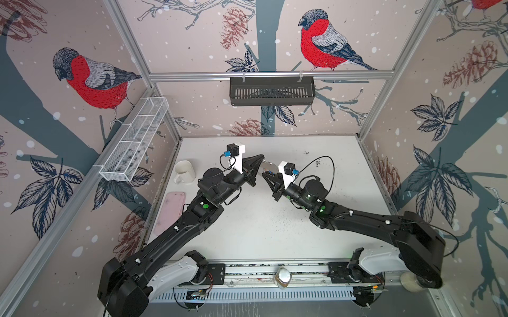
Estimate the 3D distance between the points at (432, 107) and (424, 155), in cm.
19.2
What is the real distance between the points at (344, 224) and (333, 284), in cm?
33.5
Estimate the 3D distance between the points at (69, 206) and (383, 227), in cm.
85.4
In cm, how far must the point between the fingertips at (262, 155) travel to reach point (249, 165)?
7.6
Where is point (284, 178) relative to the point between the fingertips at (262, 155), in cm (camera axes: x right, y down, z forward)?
6.9, 7.3, -2.9
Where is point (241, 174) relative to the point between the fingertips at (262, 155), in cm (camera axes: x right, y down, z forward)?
-6.9, 5.8, -6.1
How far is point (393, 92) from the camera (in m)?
0.999
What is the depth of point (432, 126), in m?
0.738
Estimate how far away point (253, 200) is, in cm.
95.8
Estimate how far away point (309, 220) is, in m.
0.894
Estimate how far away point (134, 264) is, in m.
0.414
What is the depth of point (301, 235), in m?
0.848
